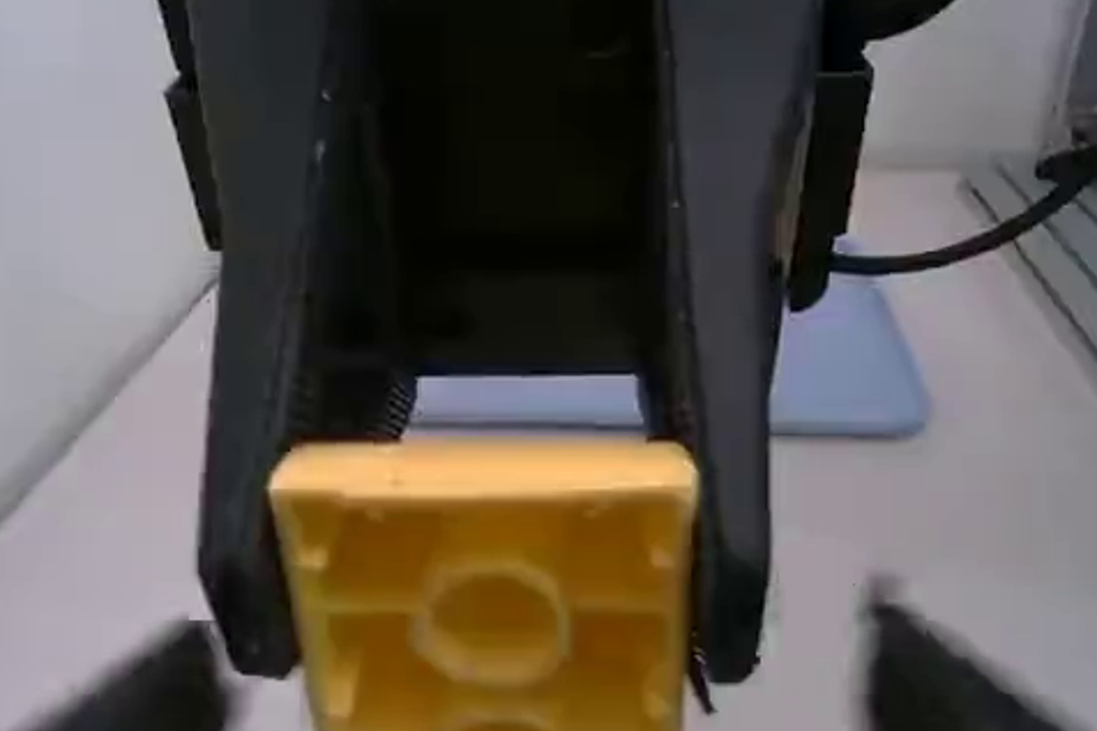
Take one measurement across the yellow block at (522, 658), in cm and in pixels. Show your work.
Real span ≈ 3.0 cm
Opposite edges: (305, 658), (685, 658)
Apparent span = 685 - 305 = 380 px
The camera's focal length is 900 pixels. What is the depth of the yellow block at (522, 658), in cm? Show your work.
Depth = focal length · real span / apparent span = 900 · 3.0 / 380 = 7.1 cm
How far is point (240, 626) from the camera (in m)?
0.069
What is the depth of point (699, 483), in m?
0.067
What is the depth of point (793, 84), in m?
0.093
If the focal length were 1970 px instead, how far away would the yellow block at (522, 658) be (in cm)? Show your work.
Depth = focal length · real span / apparent span = 1970 · 3.0 / 380 = 15.6 cm
